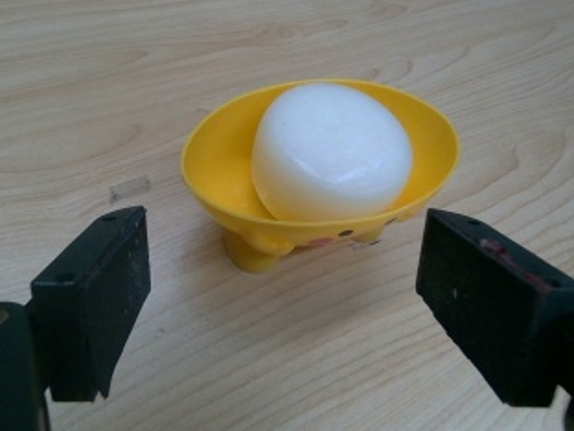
Does the white ball measure wider than 1.5 inches across? Answer yes or no.
Answer: Yes
What's the depth to the white ball in inches?
Answer: 6.1 inches
